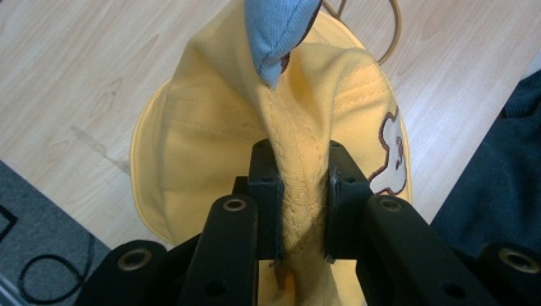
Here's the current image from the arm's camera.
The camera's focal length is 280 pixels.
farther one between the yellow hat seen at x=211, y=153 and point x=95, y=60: point x=95, y=60
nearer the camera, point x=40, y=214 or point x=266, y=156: point x=266, y=156
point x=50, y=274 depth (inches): 36.7
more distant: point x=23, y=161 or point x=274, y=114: point x=23, y=161
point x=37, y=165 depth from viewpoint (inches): 13.0
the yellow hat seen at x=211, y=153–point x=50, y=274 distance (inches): 45.1
